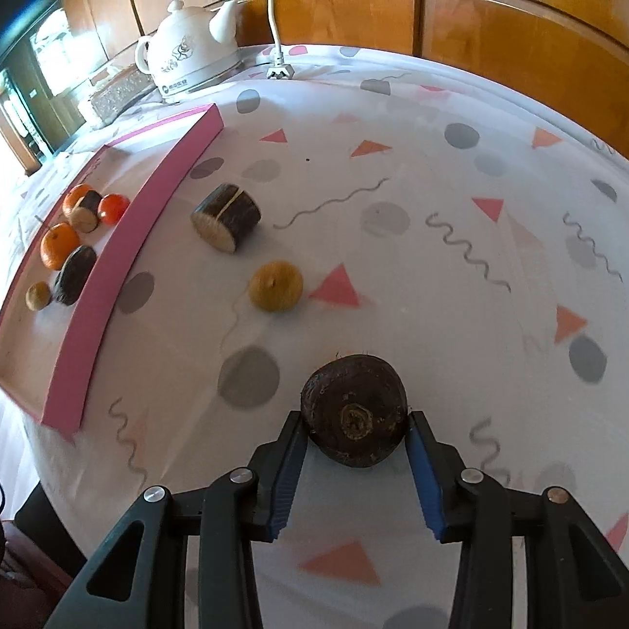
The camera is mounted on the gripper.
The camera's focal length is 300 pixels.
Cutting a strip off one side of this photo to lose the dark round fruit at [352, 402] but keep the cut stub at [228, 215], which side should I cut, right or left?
right
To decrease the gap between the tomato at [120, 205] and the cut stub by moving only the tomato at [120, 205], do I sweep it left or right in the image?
right
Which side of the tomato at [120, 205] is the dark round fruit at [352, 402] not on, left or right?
left
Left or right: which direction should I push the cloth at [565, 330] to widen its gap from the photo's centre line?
right
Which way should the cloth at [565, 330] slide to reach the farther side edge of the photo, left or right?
left
